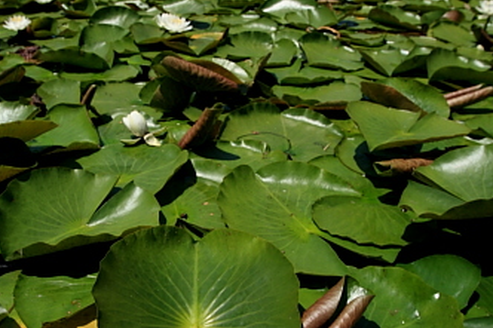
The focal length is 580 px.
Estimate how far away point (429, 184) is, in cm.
54.4
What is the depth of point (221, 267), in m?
0.50
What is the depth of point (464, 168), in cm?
54.3
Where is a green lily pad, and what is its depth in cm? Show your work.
Position in the image: (198, 304)
Opposite edges: (95, 299), (297, 319)
Apparent size = sqrt((297 - 95)^2 + (319 - 299)^2) = 203 px
Physical size: about 17.1 cm
Distance from the camera = focal length * physical size / apparent size = 580 * 17.1 / 203 = 48.9 cm
